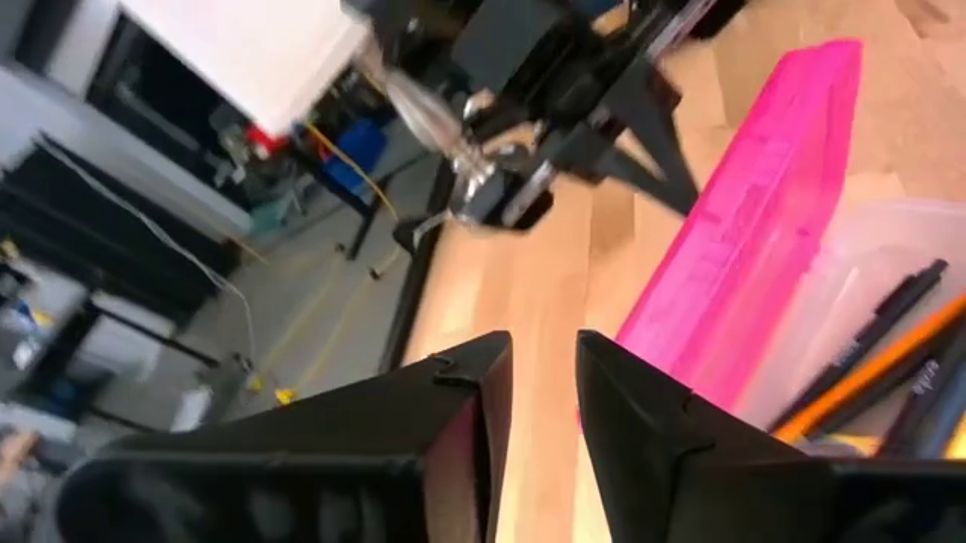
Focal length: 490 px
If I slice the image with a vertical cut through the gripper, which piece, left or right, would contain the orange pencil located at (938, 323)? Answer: right
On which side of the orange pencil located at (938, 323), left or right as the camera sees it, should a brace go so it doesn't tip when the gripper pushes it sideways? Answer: right
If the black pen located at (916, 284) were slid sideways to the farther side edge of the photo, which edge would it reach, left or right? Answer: left
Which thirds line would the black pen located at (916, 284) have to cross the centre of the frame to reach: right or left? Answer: left
